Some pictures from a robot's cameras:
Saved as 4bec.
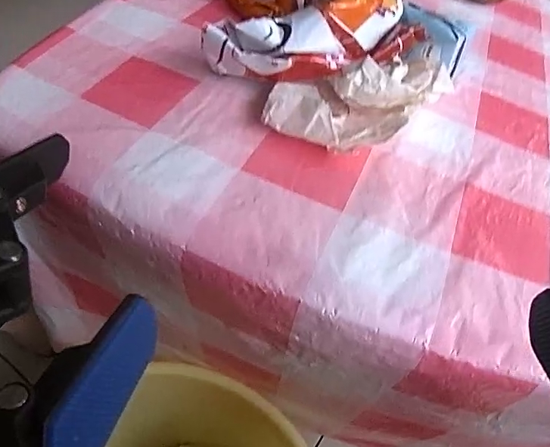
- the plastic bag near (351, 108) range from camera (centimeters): 24
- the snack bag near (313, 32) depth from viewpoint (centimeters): 24
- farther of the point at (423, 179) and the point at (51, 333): point at (51, 333)
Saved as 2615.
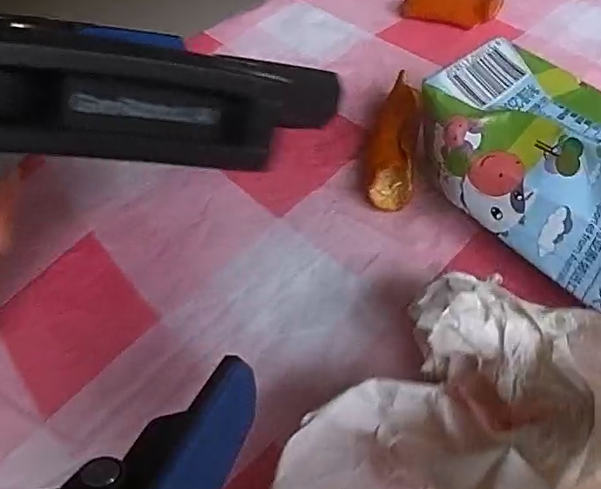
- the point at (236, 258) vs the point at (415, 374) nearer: point at (415, 374)
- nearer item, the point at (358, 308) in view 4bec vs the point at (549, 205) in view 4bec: point at (358, 308) in view 4bec
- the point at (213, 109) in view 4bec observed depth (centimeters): 26
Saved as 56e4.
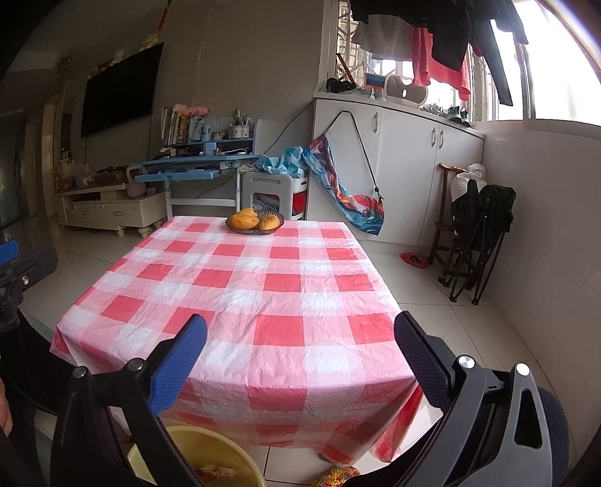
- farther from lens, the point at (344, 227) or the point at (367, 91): point at (367, 91)
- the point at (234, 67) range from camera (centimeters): 123
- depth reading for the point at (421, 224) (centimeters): 138
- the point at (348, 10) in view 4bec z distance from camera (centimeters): 25
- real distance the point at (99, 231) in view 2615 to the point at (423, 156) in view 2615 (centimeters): 13
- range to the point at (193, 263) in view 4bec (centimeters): 20
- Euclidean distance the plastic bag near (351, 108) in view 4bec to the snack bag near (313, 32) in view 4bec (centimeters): 5
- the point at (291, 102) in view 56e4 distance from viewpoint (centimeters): 134
